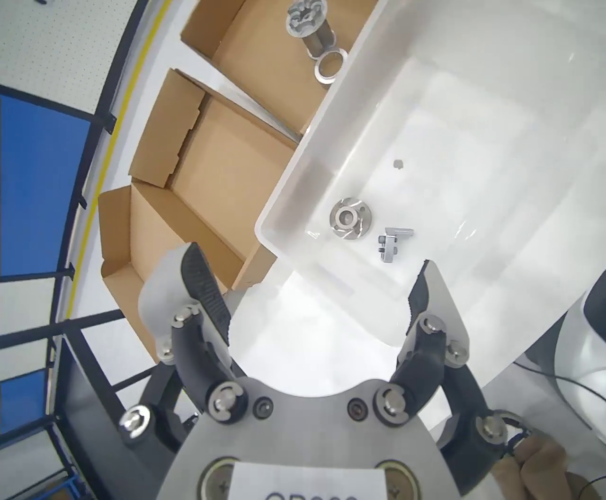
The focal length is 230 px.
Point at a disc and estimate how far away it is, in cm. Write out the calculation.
Location: (351, 218)
Endpoints: (331, 209), (369, 228)
Apparent size = √((369 - 331)² + (228 - 209)²) = 42 px
Physical size ≈ 5.3 cm
Depth = focal length · physical size / apparent size = 230 · 5.3 / 42 = 29.0 cm
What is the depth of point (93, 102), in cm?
149.4
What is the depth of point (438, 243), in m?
0.258
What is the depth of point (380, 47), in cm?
21.1
